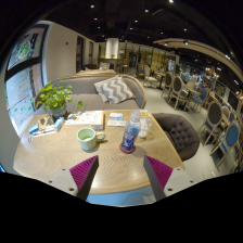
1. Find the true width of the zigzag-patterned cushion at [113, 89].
roughly 46.2cm
